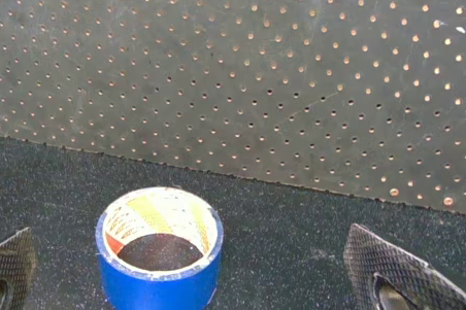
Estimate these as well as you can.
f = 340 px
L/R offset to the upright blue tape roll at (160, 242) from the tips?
Should be 30 millimetres left.
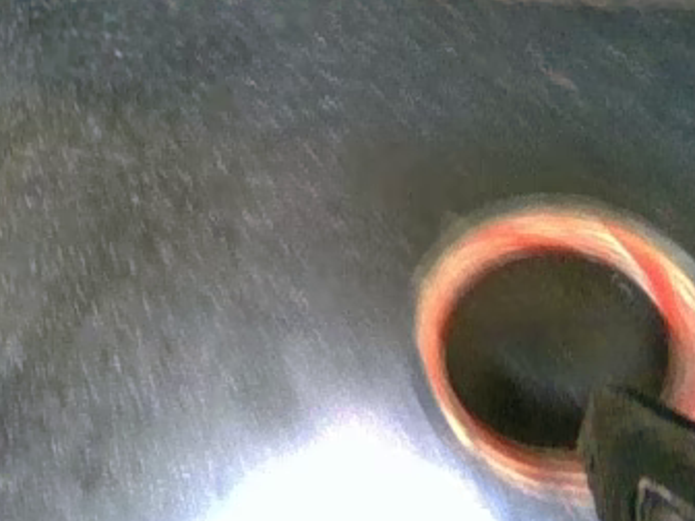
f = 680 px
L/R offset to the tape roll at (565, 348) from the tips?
Should be 102 millimetres right.
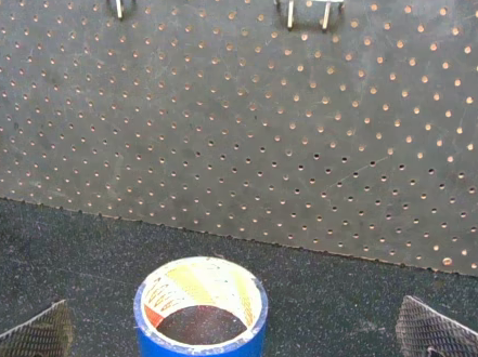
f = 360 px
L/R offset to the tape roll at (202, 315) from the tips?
Should be 31 millimetres left.
